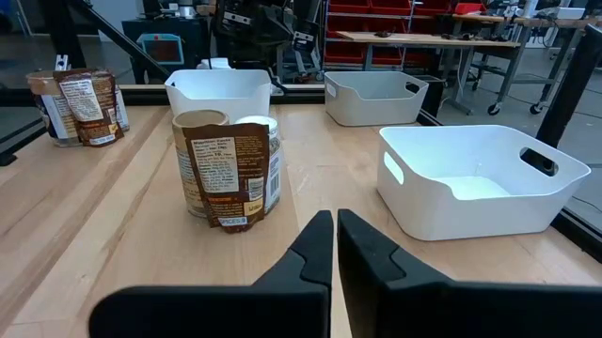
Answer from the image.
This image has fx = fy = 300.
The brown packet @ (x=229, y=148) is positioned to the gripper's left.
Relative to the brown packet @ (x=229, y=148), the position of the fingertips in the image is lower.
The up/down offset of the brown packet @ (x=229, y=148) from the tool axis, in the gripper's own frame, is 3 cm down.
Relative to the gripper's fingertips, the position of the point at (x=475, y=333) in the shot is lower.
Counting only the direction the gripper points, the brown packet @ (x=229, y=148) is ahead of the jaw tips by 19 cm.
